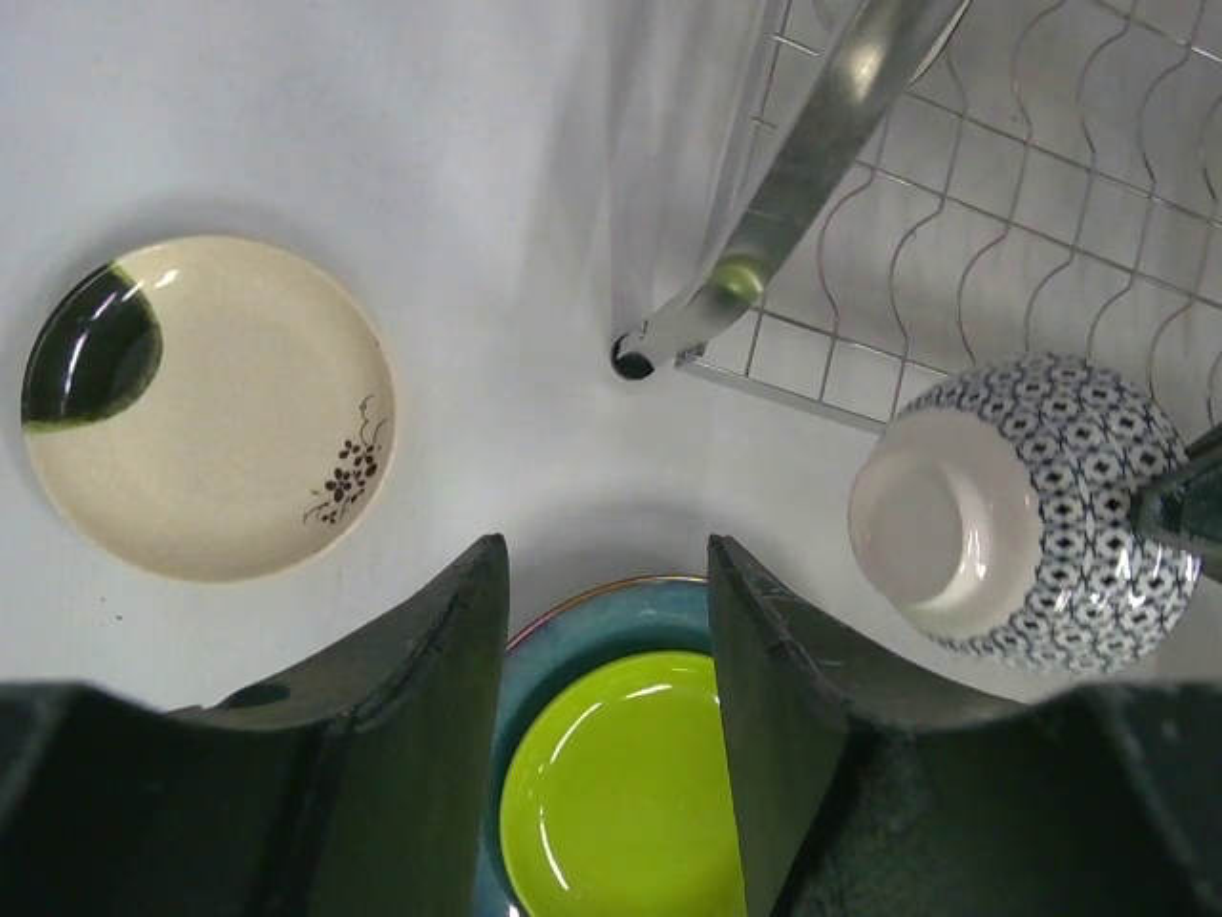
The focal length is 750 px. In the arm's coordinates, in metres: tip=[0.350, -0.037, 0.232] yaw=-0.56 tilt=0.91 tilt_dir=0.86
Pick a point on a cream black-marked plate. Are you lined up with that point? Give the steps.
Cream black-marked plate: pixel (210, 396)
Spot straight below the gripper: (528, 508)
Offset right in the image ≈ -0.144 m
Offset up in the image ≈ 0.054 m
Image right, in the arm's axes = (cos(yaw), sin(yaw)) = (cos(-0.56), sin(-0.56)) = (0.847, -0.531)
Image up, in the arm's axes = (-sin(yaw), cos(yaw)) = (0.531, 0.847)
Move = offset right · image right + offset up · image up = -0.144 · (0.847, -0.531) + 0.054 · (0.531, 0.847) = (-0.093, 0.122) m
New position = tip + move = (0.350, -0.037) + (-0.093, 0.122) = (0.257, 0.085) m
Distance to move = √((-0.093)² + 0.122²) = 0.153 m
Lined up (within 0.02 m)? 0.153 ≥ 0.02, so no
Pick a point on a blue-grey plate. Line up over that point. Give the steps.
Blue-grey plate: pixel (613, 621)
Spot straight below the gripper: (528, 508)
Offset right in the image ≈ 0.038 m
Offset up in the image ≈ -0.053 m
Image right, in the arm's axes = (cos(yaw), sin(yaw)) = (cos(-0.56), sin(-0.56)) = (0.847, -0.531)
Image up, in the arm's axes = (-sin(yaw), cos(yaw)) = (0.531, 0.847)
Move = offset right · image right + offset up · image up = 0.038 · (0.847, -0.531) + (-0.053) · (0.531, 0.847) = (0.004, -0.065) m
New position = tip + move = (0.350, -0.037) + (0.004, -0.065) = (0.354, -0.102) m
Distance to move = √(0.004² + (-0.065)²) = 0.065 m
Lined up to begin with (within 0.02 m)? 0.065 ≥ 0.02, so no
